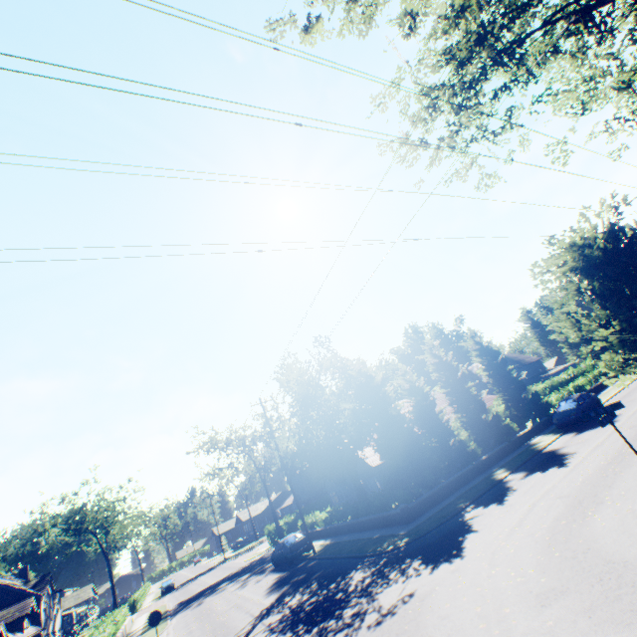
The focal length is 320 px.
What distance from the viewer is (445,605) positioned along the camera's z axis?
8.20m

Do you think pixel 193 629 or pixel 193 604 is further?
pixel 193 604

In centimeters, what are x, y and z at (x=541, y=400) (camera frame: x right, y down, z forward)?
(2049, 753, 2920)

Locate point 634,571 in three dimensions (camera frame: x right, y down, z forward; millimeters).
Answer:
(6100, 4890, 6148)

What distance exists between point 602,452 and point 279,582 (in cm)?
1908

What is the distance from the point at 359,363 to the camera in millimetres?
24891

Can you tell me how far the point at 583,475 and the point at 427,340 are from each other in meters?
17.5

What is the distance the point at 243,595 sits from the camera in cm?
2103

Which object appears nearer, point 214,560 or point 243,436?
point 243,436

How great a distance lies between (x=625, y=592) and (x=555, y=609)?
1.25 m

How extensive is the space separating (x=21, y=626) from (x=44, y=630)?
275 inches

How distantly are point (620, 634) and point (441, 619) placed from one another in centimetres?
398

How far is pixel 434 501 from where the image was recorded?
19.2 m

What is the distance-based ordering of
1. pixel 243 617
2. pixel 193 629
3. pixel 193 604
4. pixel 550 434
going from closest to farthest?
pixel 243 617 → pixel 193 629 → pixel 550 434 → pixel 193 604

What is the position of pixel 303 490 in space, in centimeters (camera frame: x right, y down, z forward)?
(-262, 2916, 5409)

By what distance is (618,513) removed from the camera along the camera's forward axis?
334 inches

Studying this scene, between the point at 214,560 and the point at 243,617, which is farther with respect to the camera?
the point at 214,560

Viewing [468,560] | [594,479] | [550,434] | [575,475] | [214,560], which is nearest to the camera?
[468,560]

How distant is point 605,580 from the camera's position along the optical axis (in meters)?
6.29

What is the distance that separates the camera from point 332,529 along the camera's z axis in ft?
85.3

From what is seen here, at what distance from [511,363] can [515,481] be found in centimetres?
5740

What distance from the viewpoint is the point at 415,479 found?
20.1 m

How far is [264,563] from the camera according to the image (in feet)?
98.5
